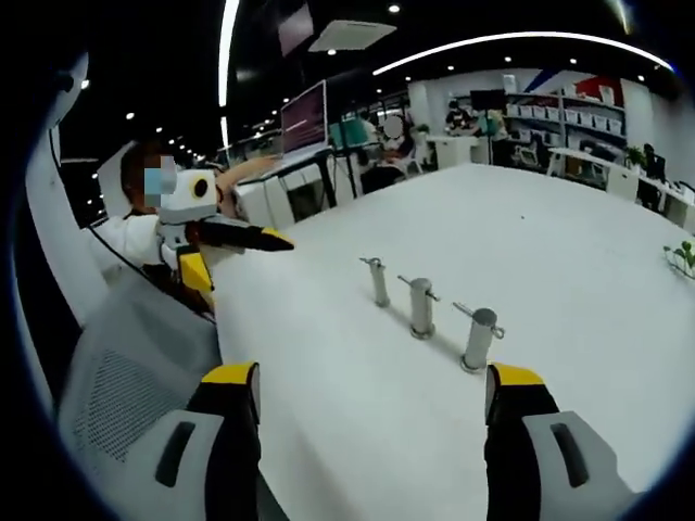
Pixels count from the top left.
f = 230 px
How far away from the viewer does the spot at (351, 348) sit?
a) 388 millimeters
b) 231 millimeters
b) 231 millimeters
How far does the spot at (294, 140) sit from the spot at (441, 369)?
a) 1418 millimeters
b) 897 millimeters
b) 897 millimeters
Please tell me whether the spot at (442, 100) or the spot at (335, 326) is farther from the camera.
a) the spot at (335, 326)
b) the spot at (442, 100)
b) the spot at (442, 100)
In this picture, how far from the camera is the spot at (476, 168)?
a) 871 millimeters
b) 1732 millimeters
a) 871 millimeters
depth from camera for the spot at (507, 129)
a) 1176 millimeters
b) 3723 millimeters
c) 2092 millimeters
b) 3723 millimeters
